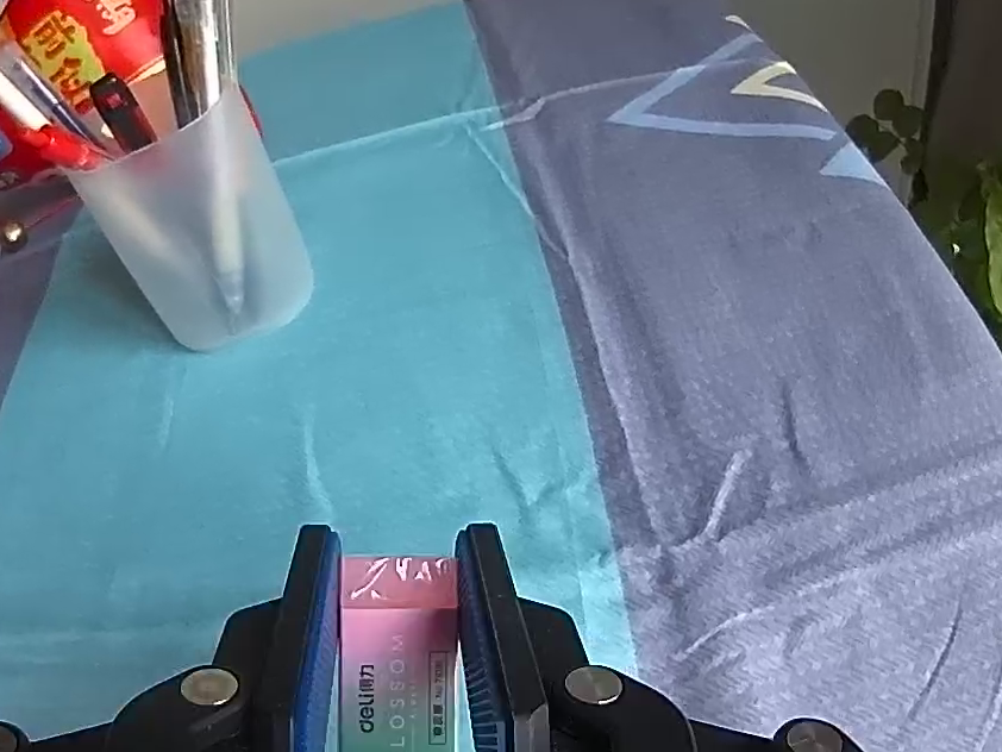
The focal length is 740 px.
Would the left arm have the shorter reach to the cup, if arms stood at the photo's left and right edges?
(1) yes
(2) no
1
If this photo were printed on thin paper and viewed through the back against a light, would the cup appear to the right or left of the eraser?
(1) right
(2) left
1
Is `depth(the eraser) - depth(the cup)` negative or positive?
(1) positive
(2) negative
2
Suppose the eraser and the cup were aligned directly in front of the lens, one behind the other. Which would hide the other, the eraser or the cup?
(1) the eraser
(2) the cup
1
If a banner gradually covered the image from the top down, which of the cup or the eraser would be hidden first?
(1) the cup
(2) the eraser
1
